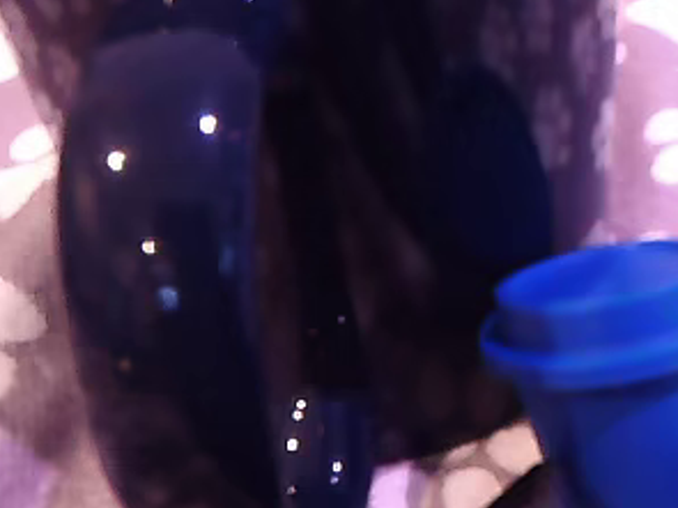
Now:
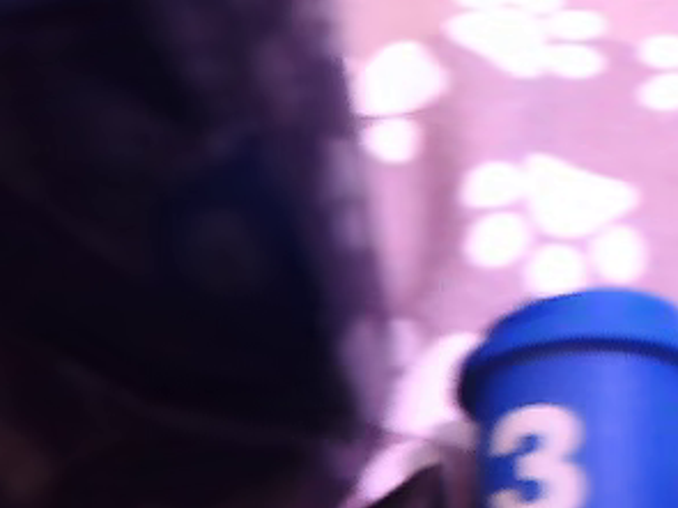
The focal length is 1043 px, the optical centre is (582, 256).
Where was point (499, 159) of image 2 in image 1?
[675, 107]
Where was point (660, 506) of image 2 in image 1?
moved
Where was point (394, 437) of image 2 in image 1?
hidden
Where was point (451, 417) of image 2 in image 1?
hidden
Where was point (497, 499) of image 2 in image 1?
moved
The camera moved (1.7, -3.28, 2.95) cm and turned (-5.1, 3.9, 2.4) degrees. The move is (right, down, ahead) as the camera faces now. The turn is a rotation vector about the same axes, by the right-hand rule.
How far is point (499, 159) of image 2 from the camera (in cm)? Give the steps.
Same point in image 1: (675, 107)
Lens distortion: small
Without the rotation = (675, 107) rotated by (5.1, -3.9, -2.4) degrees = (596, 9)
Parallax in y = 9 - 159 = -150 px
Pixels from centre = 9 - 256 = -247 px
Depth = (focal length * move down - pixels from centre * move ahead) / parallax = (1043 * (-3.28) - (-247) * 2.95) / (-150) = (-3421.04 - (-728.65)) / (-150) = -2692.39 / (-150) = 17.9 cm
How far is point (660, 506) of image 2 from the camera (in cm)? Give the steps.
Same point in image 1: it moved, so can't triangulate
Depth: about 11.8 cm
